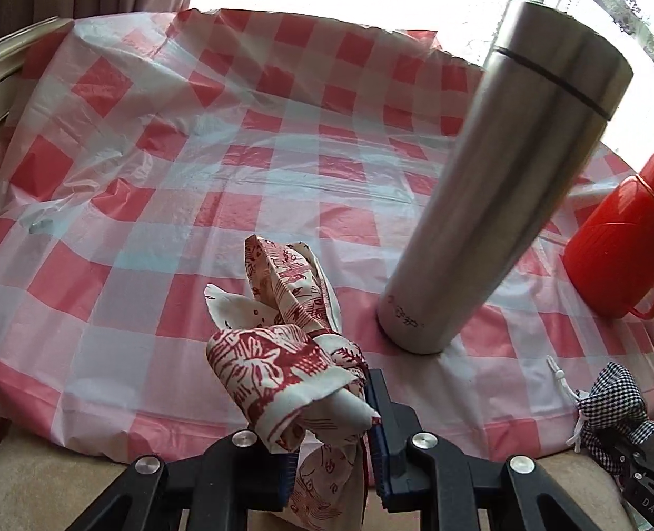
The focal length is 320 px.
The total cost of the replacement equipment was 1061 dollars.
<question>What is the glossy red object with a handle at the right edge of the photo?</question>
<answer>A red mug or jug</answer>
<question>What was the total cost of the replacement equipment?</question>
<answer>The total cost of the replacement equipment was 1061 dollars.</answer>
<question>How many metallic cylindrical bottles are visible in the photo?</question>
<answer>There is one metallic cylindrical bottle visible.</answer>
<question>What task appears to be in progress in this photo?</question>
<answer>A gripper appears to be handling a knotted piece of printed fabric.</answer>
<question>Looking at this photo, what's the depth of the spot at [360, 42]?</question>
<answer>That's 474 mm.</answer>
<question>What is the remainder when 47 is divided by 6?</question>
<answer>The remainder is 5.</answer>
